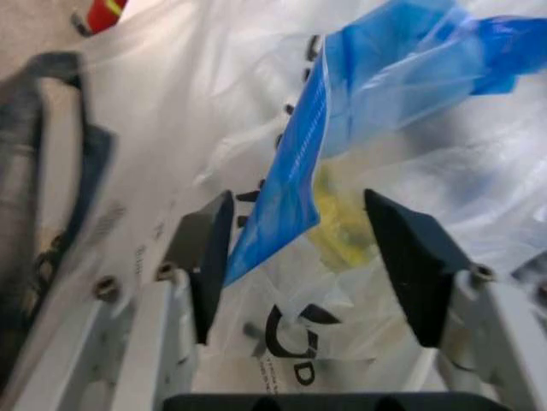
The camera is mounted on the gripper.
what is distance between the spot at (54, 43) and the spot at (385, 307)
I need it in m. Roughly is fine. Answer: 0.79
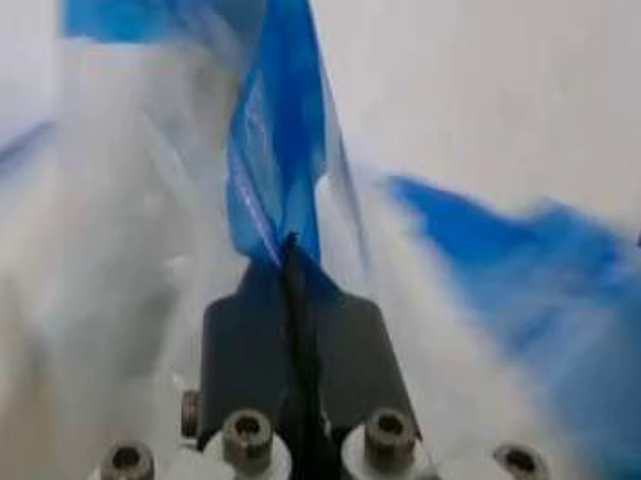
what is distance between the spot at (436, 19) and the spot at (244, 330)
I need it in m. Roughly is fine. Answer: 0.33
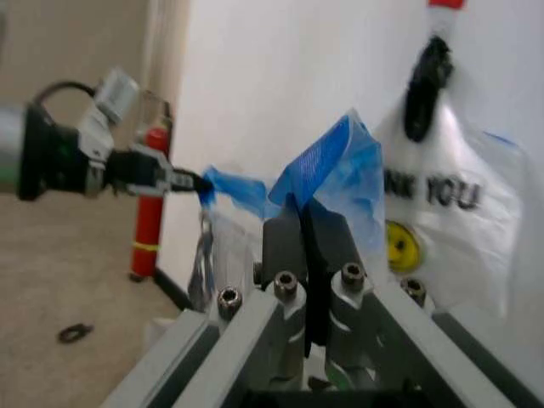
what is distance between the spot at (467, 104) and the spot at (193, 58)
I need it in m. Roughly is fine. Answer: 0.78
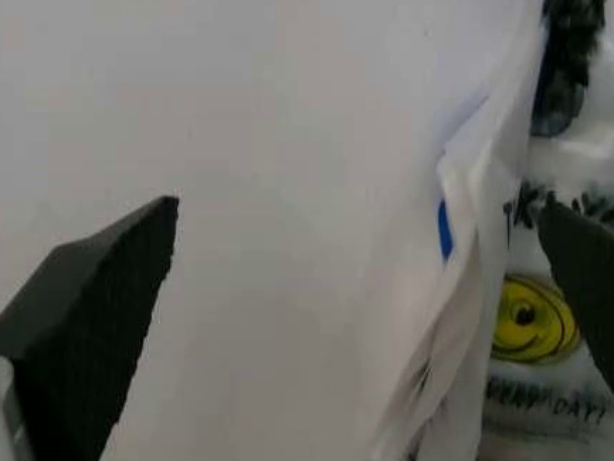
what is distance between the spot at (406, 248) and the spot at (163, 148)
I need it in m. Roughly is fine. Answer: 0.23
